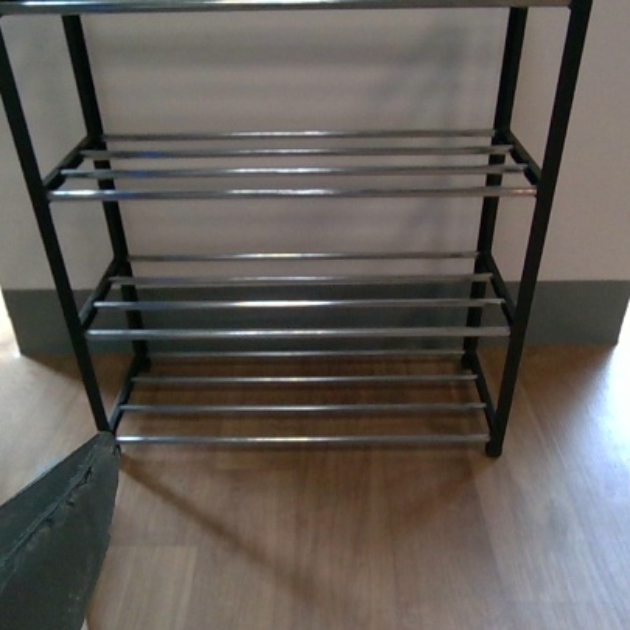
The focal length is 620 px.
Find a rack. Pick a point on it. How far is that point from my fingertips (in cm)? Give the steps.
Where the fingertips would meet: at (374, 456), depth ≈ 10.0 cm
Rack: at (409, 344), depth ≈ 94.6 cm
Ahead = object depth - fingertip depth = 94.6 - 10.0 = 84.6 cm
Right of the fingertips ≈ 12.1 cm
Down from the fingertips ≈ 1.9 cm
Total distance = √(ahead² + right² + down²) = √(84.6² + 12.1² + 1.9²) = 85.5 cm
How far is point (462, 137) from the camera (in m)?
0.726
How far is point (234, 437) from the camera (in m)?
0.788
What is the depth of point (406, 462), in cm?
76.9
